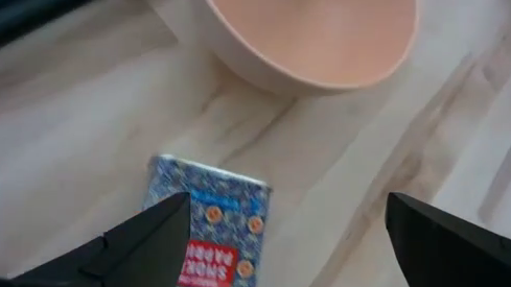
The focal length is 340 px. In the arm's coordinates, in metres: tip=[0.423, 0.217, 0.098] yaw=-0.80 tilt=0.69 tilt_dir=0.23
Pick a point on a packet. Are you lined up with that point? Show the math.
Packet: pixel (208, 259)
Going straight down, the gripper lands at: (230, 212)
Offset right in the picture ≈ -0.010 m
Offset up in the picture ≈ -0.021 m
Picture right, in the arm's axes = (cos(yaw), sin(yaw)) = (cos(-0.80), sin(-0.80)) = (0.697, -0.717)
Picture up, in the arm's axes = (-sin(yaw), cos(yaw)) = (0.717, 0.697)
Move = offset right * picture right + offset up * picture up = -0.010 * (0.697, -0.717) + (-0.021) * (0.717, 0.697) = (-0.022, -0.007) m
Target = tip + move = (0.423, 0.217) + (-0.022, -0.007) = (0.401, 0.210) m
Distance to move = sqrt((-0.022)^2 + (-0.007)^2) = 0.023 m
Lined up (within 0.02 m)? 0.023 >= 0.02, so no
